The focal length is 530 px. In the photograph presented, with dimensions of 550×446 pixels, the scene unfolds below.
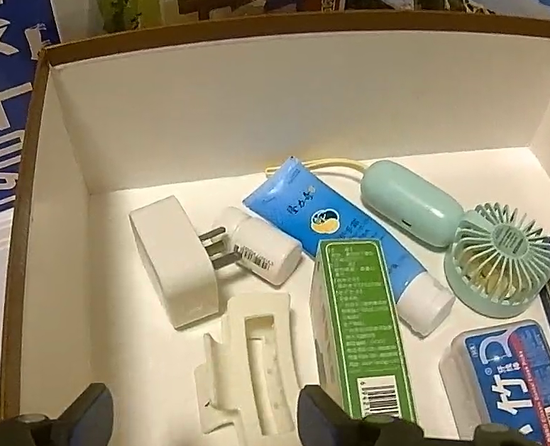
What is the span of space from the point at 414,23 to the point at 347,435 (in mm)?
249

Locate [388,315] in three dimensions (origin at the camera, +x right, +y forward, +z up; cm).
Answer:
(5.0, 22.5, -3.9)

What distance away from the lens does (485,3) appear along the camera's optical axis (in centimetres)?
34.6

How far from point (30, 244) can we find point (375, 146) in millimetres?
245

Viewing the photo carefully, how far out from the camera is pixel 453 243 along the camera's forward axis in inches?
11.73

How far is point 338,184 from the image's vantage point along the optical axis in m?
0.350

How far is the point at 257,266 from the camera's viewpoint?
290mm

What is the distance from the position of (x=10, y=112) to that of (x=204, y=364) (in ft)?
0.594

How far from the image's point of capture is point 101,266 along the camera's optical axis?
0.968ft

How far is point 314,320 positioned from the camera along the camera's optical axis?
276mm

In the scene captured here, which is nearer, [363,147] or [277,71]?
[277,71]

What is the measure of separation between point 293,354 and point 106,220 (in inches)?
5.67

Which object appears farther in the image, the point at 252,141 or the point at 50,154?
the point at 252,141

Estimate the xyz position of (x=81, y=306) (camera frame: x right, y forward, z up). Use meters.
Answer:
(-0.095, 0.248, -0.041)

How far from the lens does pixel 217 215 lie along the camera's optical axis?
328mm

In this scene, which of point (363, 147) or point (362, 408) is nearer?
point (362, 408)

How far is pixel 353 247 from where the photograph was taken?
0.248m

